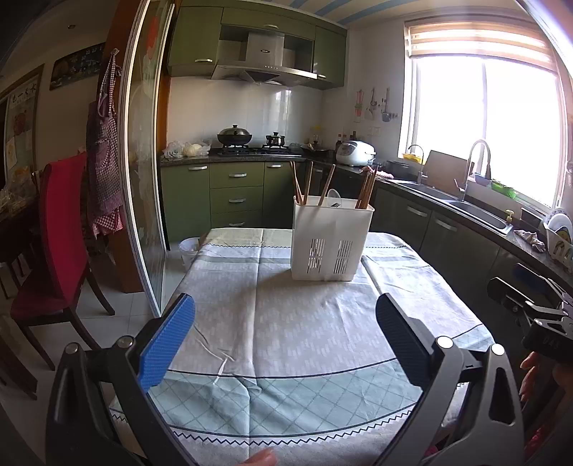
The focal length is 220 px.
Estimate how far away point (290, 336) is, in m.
0.303
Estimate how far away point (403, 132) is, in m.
1.513
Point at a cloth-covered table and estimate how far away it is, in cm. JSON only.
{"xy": [279, 322], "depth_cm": 32.6}
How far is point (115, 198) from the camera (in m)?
0.879
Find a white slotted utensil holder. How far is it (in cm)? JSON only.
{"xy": [328, 240], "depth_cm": 38.8}
